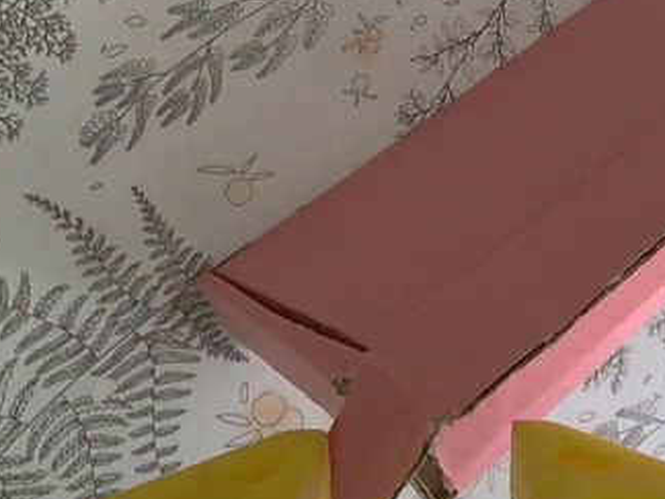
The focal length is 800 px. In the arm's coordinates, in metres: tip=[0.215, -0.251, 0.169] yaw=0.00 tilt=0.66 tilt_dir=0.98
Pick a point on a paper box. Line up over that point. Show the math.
Paper box: pixel (450, 290)
Going straight down, the gripper lands at: (396, 449)
Error right in the image ≈ 0.019 m
Error up in the image ≈ 0.018 m
Image right, in the arm's axes = (cos(yaw), sin(yaw)) = (cos(0.00), sin(0.00)) = (1.000, 0.000)
Image up, in the arm's axes = (-sin(yaw), cos(yaw)) = (0.000, 1.000)
Move = error right * image right + error up * image up = 0.019 * (1.000, 0.000) + 0.018 * (0.000, 1.000) = (0.019, 0.018) m
New position = tip + move = (0.215, -0.251) + (0.019, 0.018) = (0.234, -0.233) m
Length of the move = sqrt(0.019^2 + 0.018^2) = 0.026 m
Already lined up (within 0.02 m)? 0.026 >= 0.02, so no
